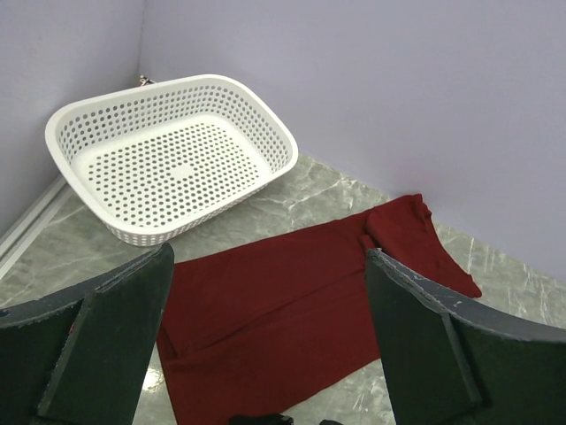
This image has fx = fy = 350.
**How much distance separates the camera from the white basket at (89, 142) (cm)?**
About 53.0 cm

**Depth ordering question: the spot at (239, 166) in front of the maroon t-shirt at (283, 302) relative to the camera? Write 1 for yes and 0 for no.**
0

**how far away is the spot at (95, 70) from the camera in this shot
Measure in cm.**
About 53.1 cm

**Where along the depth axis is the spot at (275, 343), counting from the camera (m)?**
About 0.493 m

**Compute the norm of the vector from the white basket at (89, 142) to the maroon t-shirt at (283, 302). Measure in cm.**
About 38.7 cm

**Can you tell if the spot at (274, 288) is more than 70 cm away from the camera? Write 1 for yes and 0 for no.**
0

